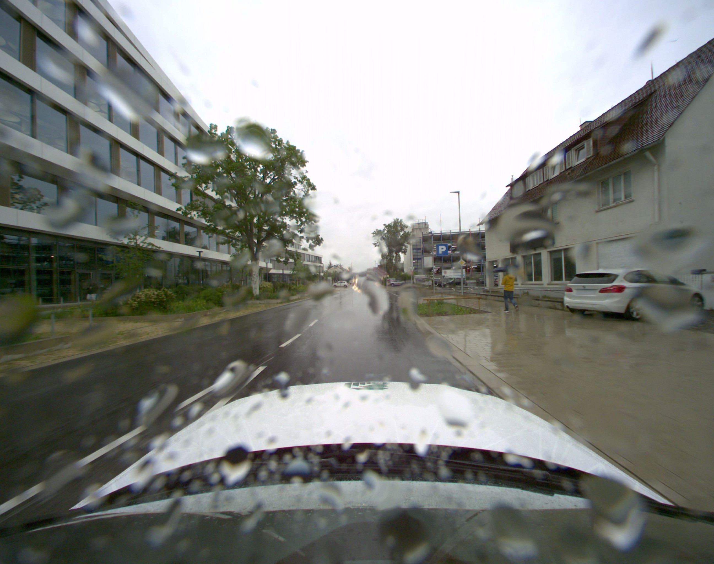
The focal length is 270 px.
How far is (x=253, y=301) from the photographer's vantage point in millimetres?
19075

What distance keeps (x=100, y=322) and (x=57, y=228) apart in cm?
1557

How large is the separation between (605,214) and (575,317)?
7.39m

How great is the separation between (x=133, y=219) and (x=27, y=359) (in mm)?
11055

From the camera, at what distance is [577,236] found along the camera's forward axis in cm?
1449

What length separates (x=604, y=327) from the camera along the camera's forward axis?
8.22 metres

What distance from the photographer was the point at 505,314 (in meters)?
10.7

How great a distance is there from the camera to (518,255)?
65.2 feet

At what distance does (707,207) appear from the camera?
33.8ft

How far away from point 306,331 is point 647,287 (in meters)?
10.4

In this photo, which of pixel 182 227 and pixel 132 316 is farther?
pixel 182 227

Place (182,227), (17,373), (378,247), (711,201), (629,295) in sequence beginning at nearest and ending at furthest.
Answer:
1. (17,373)
2. (629,295)
3. (711,201)
4. (182,227)
5. (378,247)

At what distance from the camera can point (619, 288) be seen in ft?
25.8

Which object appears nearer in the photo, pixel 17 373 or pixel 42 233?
pixel 17 373

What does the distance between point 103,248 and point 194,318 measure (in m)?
20.3

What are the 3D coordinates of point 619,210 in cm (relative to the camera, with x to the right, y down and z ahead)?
(1174, -313, 1218)

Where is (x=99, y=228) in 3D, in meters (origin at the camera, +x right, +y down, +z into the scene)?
(-21.83, -4.29, 22.17)

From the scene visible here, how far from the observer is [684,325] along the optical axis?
23.0 feet

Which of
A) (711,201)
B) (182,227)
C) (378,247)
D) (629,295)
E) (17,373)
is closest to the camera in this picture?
(17,373)

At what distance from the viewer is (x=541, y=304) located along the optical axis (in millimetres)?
11707

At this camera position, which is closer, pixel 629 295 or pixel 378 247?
pixel 629 295

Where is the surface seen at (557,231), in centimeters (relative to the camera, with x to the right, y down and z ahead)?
(1167, -289, 1598)

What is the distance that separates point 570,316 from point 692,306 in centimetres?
368
